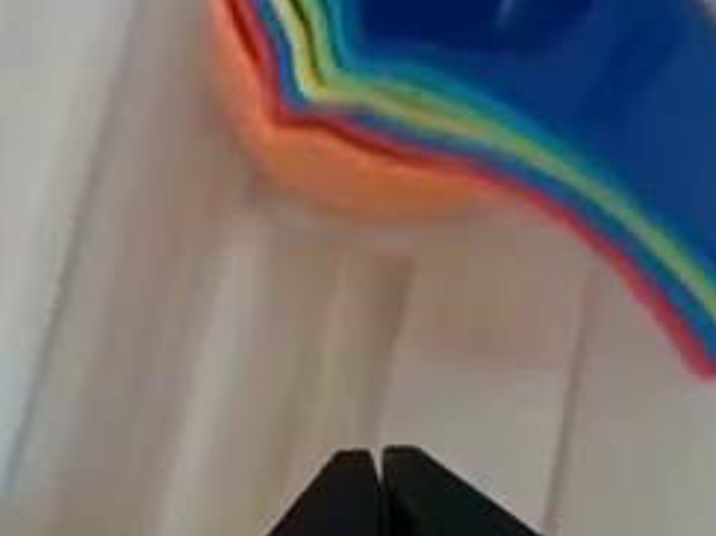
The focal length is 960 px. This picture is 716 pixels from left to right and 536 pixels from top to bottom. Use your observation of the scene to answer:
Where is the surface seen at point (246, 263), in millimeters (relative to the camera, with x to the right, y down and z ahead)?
(-25, -1, 211)

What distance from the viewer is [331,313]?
213 mm

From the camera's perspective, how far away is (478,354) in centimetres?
22.0

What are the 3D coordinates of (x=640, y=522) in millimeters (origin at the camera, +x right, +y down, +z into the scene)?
(65, 59, 222)

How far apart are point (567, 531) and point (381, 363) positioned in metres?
0.057

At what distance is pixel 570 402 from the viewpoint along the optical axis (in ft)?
0.731

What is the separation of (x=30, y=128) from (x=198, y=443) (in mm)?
78

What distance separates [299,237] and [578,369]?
0.072 m

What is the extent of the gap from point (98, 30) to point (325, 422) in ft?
0.331

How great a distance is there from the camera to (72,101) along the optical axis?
209mm

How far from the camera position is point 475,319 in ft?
0.726

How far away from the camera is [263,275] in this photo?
0.212 m

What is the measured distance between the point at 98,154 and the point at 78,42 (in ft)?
0.086

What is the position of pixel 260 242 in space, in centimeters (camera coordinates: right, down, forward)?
(-2.2, -0.5, 21.3)

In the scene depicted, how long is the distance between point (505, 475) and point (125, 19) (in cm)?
13.4

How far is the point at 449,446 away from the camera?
0.214 m

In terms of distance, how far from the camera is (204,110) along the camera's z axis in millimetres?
215

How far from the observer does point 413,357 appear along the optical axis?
21.6 centimetres
